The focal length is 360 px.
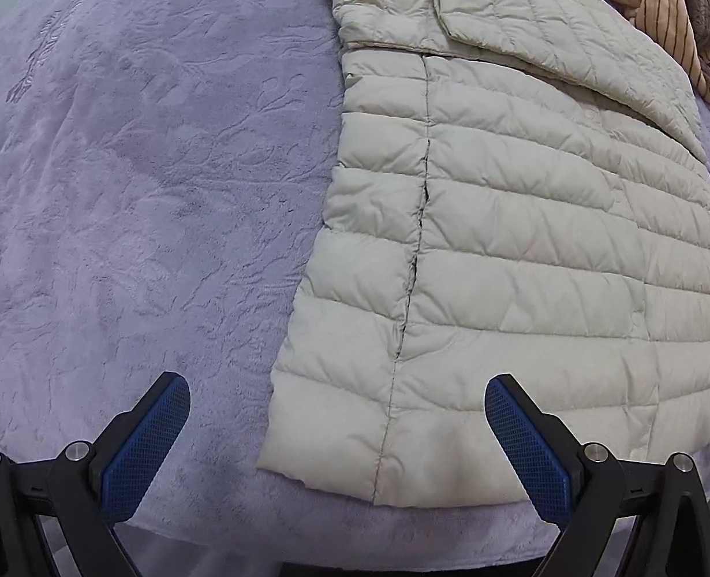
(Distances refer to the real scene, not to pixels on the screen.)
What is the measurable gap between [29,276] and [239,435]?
0.205 m

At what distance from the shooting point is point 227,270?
0.198 m

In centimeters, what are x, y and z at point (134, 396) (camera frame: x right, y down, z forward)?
(-13.0, 6.6, 17.7)

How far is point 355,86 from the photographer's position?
0.685 feet

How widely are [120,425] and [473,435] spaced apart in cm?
14.1

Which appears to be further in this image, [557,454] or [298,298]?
[298,298]

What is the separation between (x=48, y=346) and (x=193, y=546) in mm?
165

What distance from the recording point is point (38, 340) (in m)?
0.178

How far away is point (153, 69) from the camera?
22.3cm

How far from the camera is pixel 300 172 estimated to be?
21.5 centimetres

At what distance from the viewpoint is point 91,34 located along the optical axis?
228 millimetres

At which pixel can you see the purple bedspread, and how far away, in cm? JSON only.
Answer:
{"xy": [113, 179], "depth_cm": 20.4}

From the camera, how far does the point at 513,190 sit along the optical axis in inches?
7.44

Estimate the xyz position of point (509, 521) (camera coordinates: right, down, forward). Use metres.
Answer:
(0.092, 0.136, 0.162)

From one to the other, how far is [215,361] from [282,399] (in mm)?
55

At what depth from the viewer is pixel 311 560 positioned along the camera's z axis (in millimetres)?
161

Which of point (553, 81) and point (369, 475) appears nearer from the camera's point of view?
point (369, 475)
